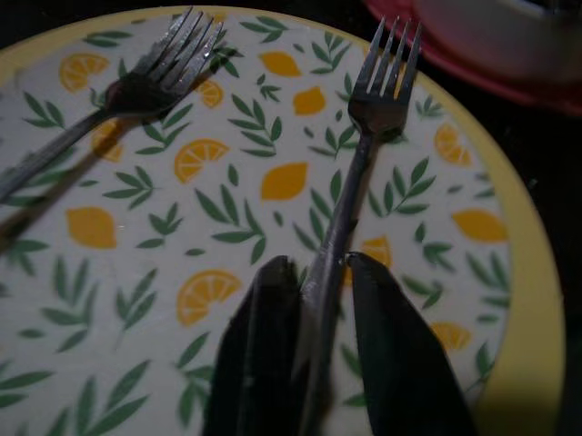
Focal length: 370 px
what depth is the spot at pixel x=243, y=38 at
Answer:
~6.1 in
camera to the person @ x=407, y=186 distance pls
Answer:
not in view
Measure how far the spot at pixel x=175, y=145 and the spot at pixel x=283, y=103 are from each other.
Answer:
~1.8 in
